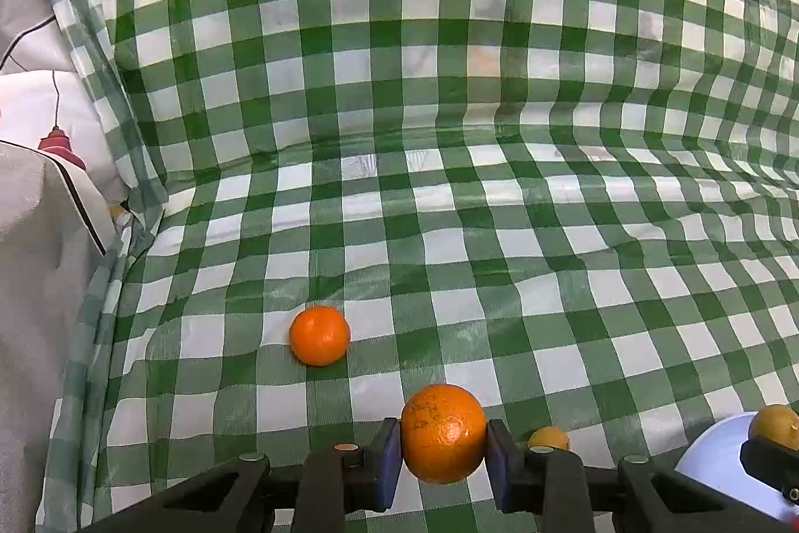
Q: For someone facing the camera, would it be right to tell them the held kiwi is on their right compared to the smaller orange at (320,336)?
A: no
Q: A robot ignoring depth compares the image sizes of the held kiwi and the smaller orange at (320,336). Would it underestimate or overestimate the true size of the smaller orange at (320,336) relative to the held kiwi?
A: underestimate
Q: Would sliding the held kiwi rightward in the image start closing the horizontal gap to the smaller orange at (320,336)?
A: no
Q: Imagine walking toward the camera from a point far beyond both objects along its line of sight. Which would you reach second, the smaller orange at (320,336) or the held kiwi?
A: the held kiwi
Q: Cropping slivers off the image's upper edge, which object is lost sooner, the held kiwi or the smaller orange at (320,336)?
A: the smaller orange
